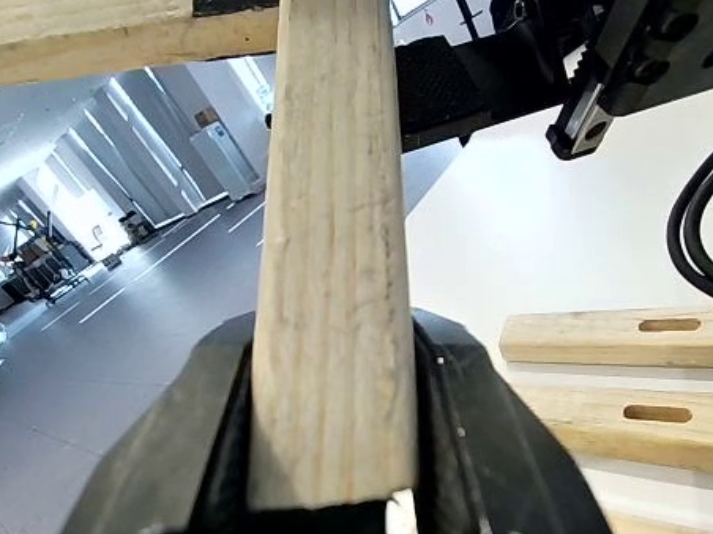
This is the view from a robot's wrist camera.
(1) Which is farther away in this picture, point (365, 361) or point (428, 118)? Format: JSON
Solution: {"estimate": "point (428, 118)"}
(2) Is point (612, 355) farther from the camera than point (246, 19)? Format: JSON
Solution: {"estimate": true}
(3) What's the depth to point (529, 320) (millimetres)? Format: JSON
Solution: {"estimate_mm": 364}
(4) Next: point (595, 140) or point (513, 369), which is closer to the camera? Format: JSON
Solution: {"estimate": "point (595, 140)"}
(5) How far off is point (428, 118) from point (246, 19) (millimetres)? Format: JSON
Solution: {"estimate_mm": 51}
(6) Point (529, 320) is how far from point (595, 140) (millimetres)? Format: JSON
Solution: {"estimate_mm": 240}
